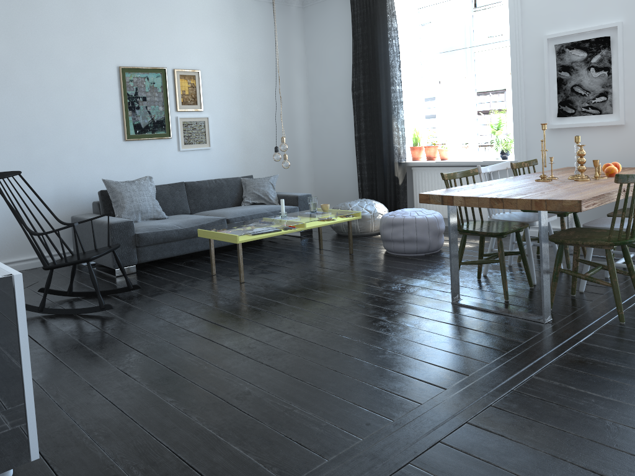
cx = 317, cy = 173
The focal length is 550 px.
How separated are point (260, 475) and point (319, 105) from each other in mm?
6174

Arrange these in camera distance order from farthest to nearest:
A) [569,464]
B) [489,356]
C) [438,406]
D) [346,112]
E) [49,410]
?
[346,112], [489,356], [49,410], [438,406], [569,464]

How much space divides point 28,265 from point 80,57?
2.17 meters

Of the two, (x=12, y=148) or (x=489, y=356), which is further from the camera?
(x=12, y=148)

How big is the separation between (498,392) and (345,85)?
5414 millimetres

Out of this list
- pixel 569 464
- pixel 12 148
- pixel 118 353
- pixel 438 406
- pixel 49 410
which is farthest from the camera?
pixel 12 148

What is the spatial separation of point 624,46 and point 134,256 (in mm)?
4693

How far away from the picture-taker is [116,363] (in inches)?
112

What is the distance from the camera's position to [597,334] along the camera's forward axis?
112 inches

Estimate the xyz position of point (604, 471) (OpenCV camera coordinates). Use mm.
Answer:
(907, 944, 1723)

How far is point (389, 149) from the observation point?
21.7 ft

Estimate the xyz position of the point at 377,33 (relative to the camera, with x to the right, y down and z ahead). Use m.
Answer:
(0.73, -1.69, 6.59)

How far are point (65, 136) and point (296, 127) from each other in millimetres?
3106

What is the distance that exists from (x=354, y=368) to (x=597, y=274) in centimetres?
233

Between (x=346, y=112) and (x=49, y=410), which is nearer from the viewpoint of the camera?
(x=49, y=410)

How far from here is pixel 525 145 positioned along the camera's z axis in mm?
5462

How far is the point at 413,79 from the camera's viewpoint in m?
6.97

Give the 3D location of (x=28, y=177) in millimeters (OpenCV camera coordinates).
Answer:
(-2840, 46, 5373)

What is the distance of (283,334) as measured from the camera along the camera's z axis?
3.12m

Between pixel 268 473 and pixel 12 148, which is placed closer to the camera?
pixel 268 473

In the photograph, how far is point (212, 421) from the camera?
7.18ft

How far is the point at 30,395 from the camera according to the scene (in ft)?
5.77

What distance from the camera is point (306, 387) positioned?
2.44 metres
